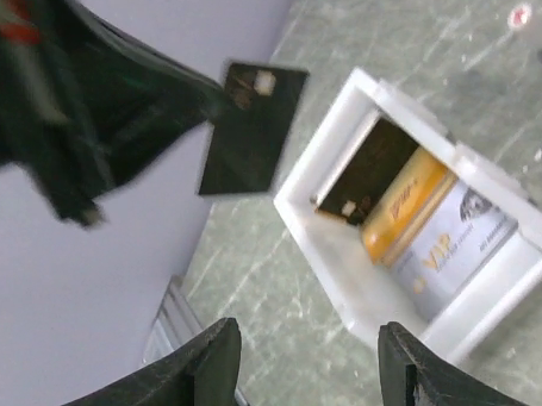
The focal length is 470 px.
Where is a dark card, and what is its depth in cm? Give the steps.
Position in the image: (250, 137)
Endpoints: (238, 194), (269, 66)
Apparent size = √((269 - 238)² + (194 - 66)²) = 132 px
Actual size ≈ 7.3 cm
Depth = focal length × actual size / apparent size = 470 × 7.3 / 132 = 26.0 cm
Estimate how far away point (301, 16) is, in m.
0.549
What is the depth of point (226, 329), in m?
0.133
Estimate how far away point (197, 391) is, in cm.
9.8
